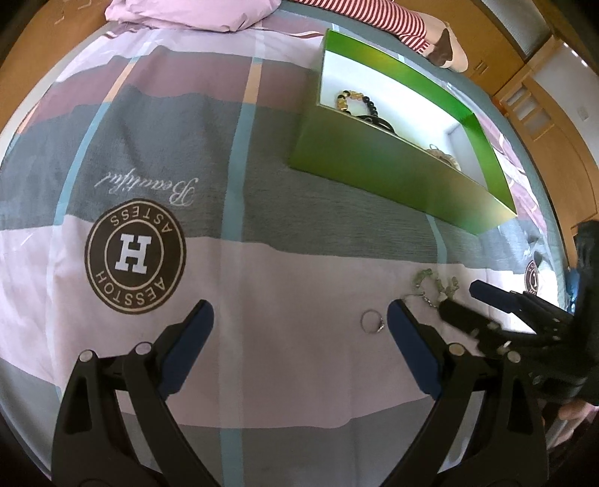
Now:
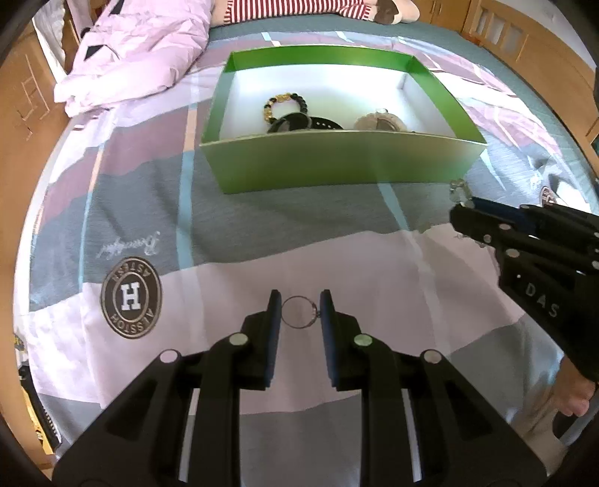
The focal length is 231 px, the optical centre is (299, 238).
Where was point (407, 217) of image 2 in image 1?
[447, 253]
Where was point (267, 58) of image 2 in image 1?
[355, 52]
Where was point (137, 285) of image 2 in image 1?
[148, 240]
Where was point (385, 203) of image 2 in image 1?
[430, 235]
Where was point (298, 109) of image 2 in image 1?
[369, 114]
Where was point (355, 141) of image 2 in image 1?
[443, 175]
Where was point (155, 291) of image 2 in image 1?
[175, 256]
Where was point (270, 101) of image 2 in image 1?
[344, 93]
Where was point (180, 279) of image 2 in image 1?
[218, 251]
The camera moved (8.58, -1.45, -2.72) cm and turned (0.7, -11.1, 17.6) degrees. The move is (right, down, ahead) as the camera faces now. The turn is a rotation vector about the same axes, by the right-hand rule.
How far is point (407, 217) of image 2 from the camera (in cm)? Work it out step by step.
Match in image 1: (447, 253)
Lens distortion: too large to triangulate
Depth by eye: about 20.8 cm
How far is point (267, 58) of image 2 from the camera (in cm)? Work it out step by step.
Match in image 1: (355, 52)
Lens distortion: too large to triangulate
Depth by eye: about 24.8 cm
